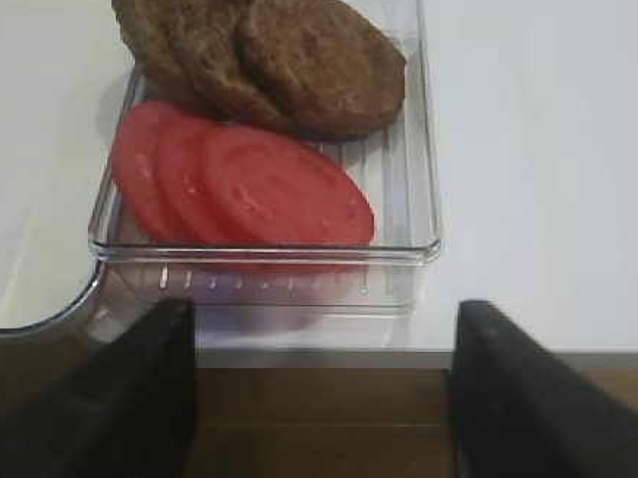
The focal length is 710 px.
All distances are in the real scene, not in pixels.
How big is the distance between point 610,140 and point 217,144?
0.198m

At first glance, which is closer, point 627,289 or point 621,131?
point 627,289

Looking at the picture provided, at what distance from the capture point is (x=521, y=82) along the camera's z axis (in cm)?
38.2

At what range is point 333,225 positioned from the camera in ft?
0.984

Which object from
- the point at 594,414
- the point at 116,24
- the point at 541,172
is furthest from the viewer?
the point at 116,24

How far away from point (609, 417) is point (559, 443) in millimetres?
10

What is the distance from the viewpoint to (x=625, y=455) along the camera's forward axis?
2.79 inches

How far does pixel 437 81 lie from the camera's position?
38.5 cm

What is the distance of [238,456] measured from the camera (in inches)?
43.30

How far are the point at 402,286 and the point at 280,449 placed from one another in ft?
2.814

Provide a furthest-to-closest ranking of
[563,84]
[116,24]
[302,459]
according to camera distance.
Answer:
[302,459] → [116,24] → [563,84]

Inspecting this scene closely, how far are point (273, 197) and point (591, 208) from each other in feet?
0.497

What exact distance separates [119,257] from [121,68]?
0.539ft

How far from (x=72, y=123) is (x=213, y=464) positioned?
82.6 centimetres

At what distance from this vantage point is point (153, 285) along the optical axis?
0.942 feet

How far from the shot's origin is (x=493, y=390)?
0.318ft

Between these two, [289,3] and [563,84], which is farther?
[563,84]

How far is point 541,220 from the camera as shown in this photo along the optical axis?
1.085 ft

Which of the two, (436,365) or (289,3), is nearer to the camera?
(436,365)

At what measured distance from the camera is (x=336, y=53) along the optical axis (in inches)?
13.71

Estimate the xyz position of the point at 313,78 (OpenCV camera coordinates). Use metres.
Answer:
(-0.003, -0.074, 0.328)

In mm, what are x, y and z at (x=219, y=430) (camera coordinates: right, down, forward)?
(-153, 294, 1121)

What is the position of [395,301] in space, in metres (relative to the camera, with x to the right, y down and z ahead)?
(0.032, 0.026, 0.302)
